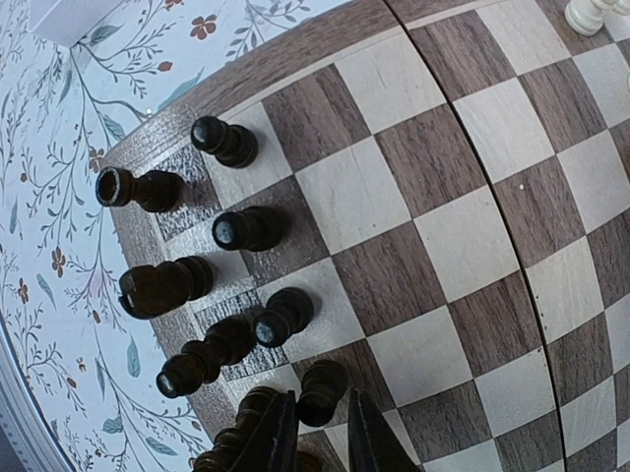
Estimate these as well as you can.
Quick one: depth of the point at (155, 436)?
6.4 in

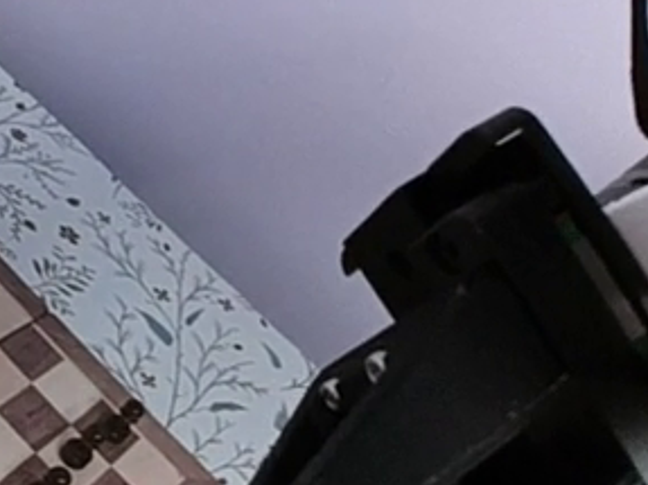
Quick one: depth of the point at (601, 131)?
21.7 in

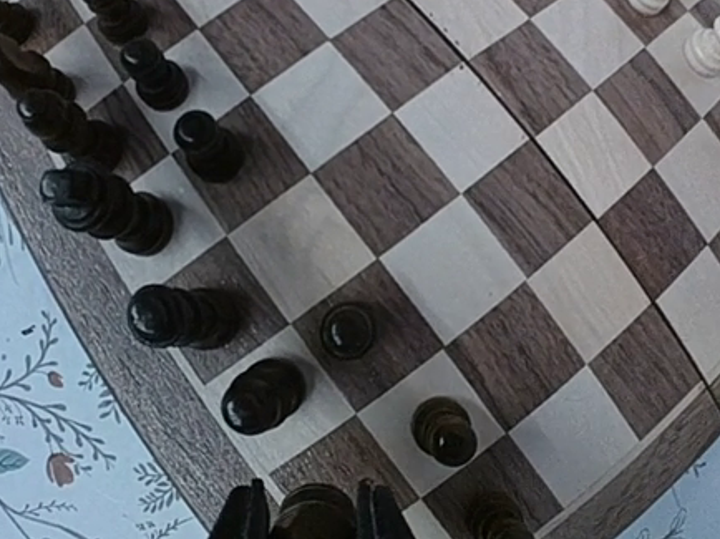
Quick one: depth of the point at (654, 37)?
6.5 in

